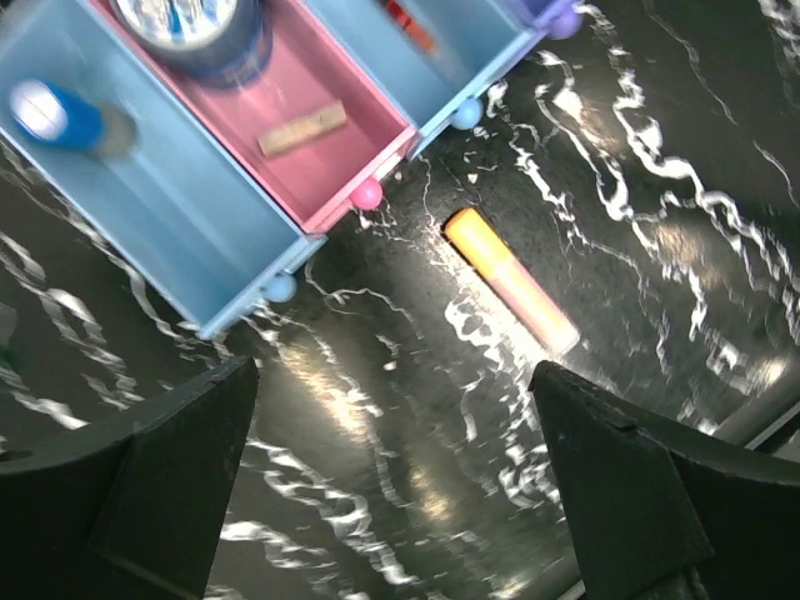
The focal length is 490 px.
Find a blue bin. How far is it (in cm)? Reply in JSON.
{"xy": [176, 205], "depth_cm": 30.6}
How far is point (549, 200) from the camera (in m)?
0.325
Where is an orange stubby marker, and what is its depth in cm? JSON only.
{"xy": [468, 230], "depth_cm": 30.6}
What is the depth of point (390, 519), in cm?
34.6
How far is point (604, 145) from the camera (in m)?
0.323
